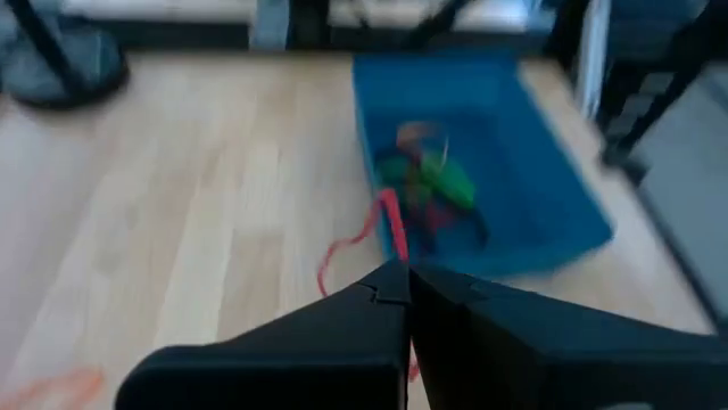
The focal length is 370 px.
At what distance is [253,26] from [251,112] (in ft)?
0.51

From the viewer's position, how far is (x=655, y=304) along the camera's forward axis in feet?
1.07

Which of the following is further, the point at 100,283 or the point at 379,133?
the point at 379,133

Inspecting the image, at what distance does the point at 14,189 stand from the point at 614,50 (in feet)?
2.50

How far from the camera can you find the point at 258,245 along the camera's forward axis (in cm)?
33.6

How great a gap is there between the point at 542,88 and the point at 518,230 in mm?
254

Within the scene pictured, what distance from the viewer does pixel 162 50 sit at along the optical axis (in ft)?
1.62

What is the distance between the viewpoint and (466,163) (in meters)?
0.41

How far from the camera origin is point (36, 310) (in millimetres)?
289

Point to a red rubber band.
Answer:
[361, 234]

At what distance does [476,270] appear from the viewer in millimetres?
280

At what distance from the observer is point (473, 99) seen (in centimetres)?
45.7

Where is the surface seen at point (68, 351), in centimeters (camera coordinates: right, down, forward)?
(-22.3, 10.7, 27.3)

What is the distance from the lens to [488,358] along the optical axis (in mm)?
56

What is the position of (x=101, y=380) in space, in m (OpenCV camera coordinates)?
(-0.191, 0.124, 0.263)

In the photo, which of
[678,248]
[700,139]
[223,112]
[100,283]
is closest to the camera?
[100,283]

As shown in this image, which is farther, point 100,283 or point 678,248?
point 678,248

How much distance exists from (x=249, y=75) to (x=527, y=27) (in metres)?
0.42
